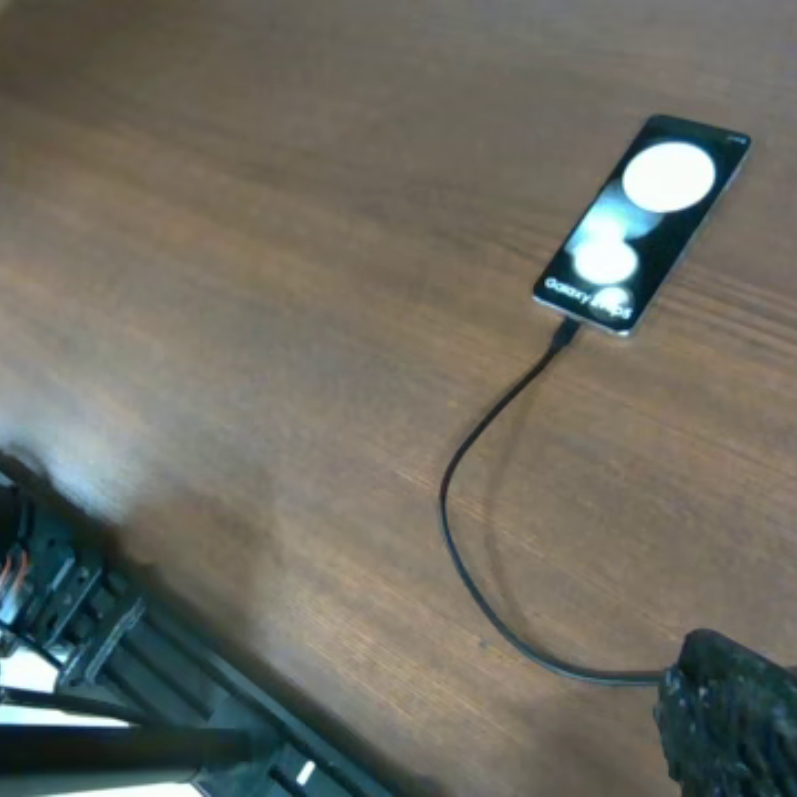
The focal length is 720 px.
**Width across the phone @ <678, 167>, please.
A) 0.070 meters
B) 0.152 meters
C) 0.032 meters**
A)

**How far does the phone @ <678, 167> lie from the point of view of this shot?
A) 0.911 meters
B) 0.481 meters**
B)

